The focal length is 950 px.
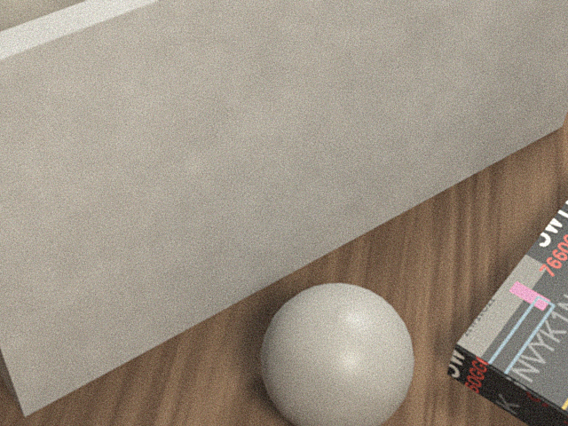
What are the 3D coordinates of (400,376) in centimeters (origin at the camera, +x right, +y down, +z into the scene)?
(4.2, 5.9, 34.5)

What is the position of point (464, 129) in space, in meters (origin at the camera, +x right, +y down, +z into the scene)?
(0.082, -0.038, 0.434)

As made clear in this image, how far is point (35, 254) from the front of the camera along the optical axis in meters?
0.317

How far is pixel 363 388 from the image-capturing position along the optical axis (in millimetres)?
336

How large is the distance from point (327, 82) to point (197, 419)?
0.464 ft

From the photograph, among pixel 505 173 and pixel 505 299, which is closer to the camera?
pixel 505 299

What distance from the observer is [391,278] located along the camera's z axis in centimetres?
42.6

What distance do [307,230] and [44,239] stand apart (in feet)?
0.428

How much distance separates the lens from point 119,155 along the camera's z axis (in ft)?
1.016

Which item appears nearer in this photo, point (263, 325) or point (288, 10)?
point (288, 10)

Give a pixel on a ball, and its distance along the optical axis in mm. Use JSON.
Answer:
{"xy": [337, 358], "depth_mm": 335}

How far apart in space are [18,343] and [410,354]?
0.142 metres

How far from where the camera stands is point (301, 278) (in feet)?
1.393

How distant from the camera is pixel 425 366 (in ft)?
1.301

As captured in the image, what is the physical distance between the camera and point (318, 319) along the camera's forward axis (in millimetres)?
342

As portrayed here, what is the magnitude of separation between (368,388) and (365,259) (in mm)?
105

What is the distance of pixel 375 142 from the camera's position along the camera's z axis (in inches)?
15.61
